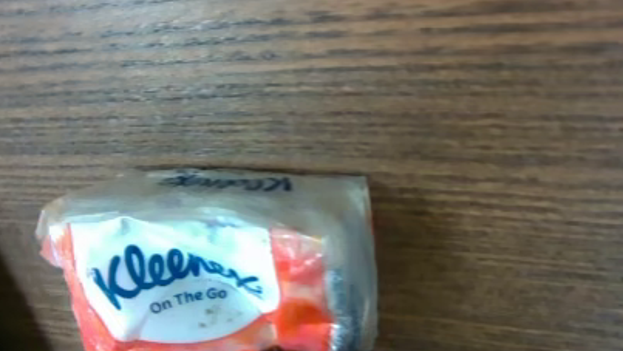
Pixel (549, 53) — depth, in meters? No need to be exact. 0.08
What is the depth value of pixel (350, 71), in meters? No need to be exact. 0.09
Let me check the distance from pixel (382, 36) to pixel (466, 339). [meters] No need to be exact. 0.06
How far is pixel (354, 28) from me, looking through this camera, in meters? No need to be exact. 0.08
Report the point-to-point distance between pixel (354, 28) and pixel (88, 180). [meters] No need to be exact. 0.07
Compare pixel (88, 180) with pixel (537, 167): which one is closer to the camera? pixel (537, 167)
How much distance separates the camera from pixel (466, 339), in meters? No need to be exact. 0.09
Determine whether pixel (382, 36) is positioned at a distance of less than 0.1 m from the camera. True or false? True.
